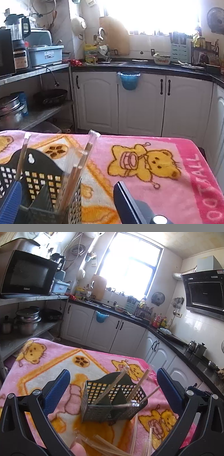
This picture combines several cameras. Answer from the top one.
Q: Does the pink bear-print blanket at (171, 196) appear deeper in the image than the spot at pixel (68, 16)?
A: No
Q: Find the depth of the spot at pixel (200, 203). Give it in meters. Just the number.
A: 0.345
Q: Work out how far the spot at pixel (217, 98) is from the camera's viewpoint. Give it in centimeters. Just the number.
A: 117.6
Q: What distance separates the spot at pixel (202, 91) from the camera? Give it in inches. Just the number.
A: 52.3
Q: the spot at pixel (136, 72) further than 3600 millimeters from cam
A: No
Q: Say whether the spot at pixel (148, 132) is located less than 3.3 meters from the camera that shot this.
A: Yes
